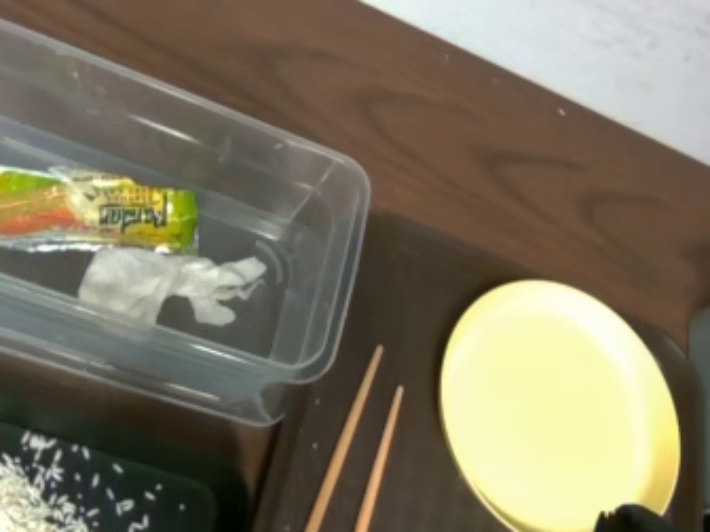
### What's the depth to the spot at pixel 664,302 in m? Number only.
0.570

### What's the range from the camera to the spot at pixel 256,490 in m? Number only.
0.387

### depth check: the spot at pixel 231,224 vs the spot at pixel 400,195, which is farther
spot at pixel 400,195

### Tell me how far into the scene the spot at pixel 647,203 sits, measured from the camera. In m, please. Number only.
0.611

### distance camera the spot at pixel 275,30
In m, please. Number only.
0.540

